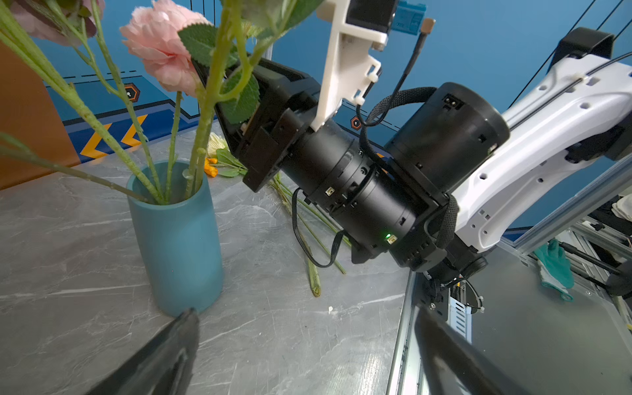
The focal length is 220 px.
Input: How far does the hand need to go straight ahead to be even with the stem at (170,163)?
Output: That'd be 16.6 centimeters.
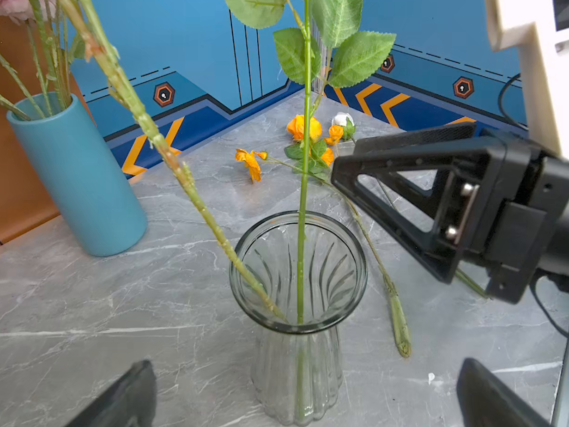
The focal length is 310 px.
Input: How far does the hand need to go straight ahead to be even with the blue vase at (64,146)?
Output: That'd be 29.4 centimeters.
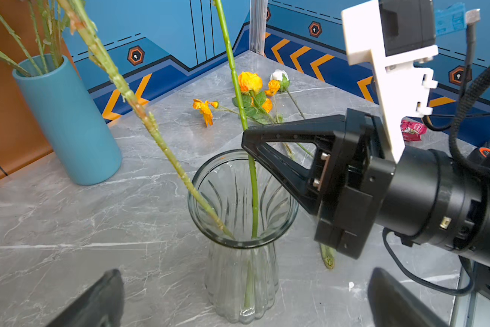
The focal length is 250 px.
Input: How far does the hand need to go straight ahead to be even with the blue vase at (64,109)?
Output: That'd be 30.6 centimeters.
